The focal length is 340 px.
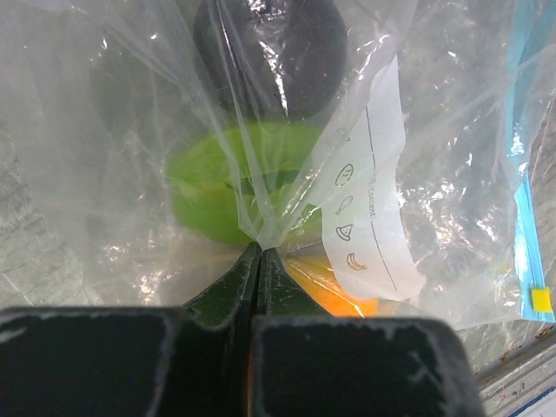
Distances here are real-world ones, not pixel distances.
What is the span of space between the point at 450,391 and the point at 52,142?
175mm

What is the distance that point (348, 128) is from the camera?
183 mm

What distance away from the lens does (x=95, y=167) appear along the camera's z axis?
16.0cm

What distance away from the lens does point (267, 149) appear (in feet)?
0.54

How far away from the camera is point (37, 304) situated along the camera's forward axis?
6.81 inches

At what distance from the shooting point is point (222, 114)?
0.550 ft

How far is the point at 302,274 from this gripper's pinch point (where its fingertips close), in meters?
0.02

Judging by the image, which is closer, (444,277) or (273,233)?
(273,233)

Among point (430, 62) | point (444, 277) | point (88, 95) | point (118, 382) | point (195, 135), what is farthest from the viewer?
point (444, 277)

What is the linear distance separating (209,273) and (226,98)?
3.56 inches

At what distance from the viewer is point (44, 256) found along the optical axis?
0.534 feet

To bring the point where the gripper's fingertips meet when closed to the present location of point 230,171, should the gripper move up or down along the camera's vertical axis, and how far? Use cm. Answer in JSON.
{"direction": "up", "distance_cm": 3.8}

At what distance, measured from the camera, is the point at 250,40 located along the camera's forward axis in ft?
0.55

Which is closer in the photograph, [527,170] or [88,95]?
[88,95]

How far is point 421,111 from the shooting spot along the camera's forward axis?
8.54 inches

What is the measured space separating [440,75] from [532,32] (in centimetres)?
8.1

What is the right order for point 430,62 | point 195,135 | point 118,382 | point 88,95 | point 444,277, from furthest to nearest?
point 444,277
point 430,62
point 195,135
point 88,95
point 118,382

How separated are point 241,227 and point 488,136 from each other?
19.1cm

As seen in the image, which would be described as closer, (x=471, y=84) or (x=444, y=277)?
(x=471, y=84)

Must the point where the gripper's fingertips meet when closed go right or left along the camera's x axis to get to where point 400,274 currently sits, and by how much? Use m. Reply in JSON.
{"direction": "right", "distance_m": 0.058}

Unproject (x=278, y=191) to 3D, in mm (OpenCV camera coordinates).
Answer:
(1, -9, 164)

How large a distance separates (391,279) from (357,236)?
27mm

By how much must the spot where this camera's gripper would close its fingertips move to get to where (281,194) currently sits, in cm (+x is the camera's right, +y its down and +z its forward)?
(0.1, -2.7, 1.4)

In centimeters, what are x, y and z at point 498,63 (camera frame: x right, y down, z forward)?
(15.0, -10.0, 22.9)

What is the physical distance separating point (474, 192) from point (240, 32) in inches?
7.67

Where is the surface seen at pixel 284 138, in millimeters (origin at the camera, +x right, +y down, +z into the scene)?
(4, -35, 167)

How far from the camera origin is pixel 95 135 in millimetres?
157
